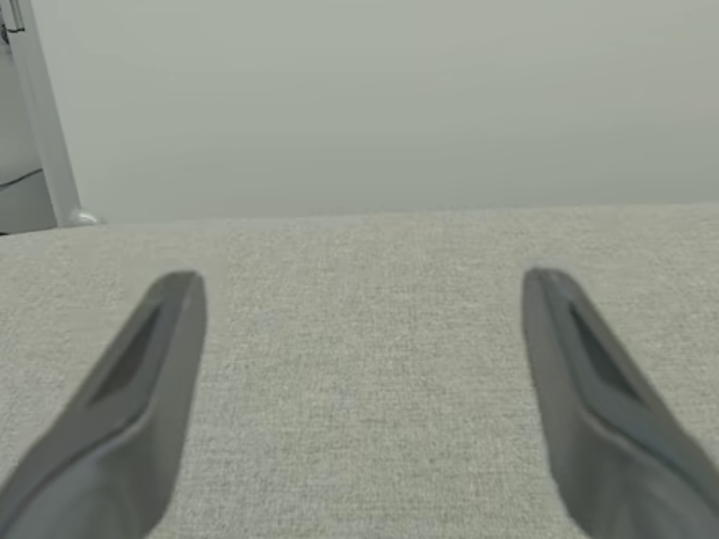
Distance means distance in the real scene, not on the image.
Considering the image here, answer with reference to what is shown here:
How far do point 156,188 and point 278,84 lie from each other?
0.17 m

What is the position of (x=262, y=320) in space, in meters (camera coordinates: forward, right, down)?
(0.376, -0.046, 0.024)

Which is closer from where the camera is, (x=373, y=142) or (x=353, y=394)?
(x=353, y=394)

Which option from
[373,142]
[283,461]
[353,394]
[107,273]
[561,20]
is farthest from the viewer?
[373,142]

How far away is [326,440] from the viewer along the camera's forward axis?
30.5 cm

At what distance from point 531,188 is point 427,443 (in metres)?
0.46

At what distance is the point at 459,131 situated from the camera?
0.70 m

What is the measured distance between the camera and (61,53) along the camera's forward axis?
2.269 ft

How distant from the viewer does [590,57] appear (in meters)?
0.65

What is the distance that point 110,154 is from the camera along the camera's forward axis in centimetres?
74.3

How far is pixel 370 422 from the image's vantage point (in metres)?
0.31

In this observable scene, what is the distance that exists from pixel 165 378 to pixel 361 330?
10.99 inches

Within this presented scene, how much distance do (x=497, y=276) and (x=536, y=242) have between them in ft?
0.15

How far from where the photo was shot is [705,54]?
2.102ft

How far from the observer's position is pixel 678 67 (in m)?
0.65

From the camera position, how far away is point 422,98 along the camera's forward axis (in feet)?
2.24

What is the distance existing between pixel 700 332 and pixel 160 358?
31.0cm

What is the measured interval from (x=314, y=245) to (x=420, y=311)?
0.324 feet

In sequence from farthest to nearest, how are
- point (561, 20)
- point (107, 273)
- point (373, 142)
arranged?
1. point (373, 142)
2. point (561, 20)
3. point (107, 273)

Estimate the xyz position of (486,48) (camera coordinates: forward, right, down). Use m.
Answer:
(0.654, 0.105, -0.184)

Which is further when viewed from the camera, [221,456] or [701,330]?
[701,330]

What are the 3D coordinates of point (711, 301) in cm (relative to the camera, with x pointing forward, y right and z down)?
(36.7, 16.0, 1.4)

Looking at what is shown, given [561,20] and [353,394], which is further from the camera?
[561,20]
